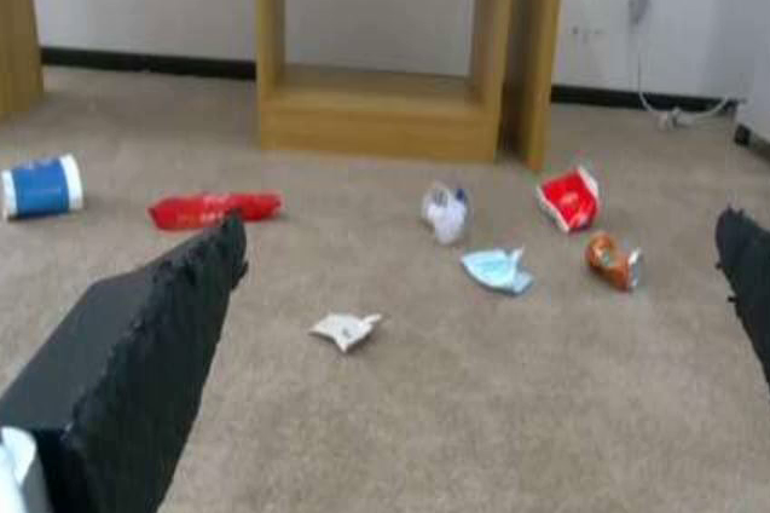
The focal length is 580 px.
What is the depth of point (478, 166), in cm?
141.6
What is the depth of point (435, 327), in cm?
85.0
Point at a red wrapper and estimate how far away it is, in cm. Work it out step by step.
Location: (195, 211)
Edge pixels: (152, 216), (280, 203)
Apparent size = √((280 − 152)² + (216 − 203)²) = 129 px
Physical size ≈ 21.8 cm
Distance from the camera = focal length × physical size / apparent size = 580 × 21.8 / 129 = 98.0 cm
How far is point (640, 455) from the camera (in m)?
0.680
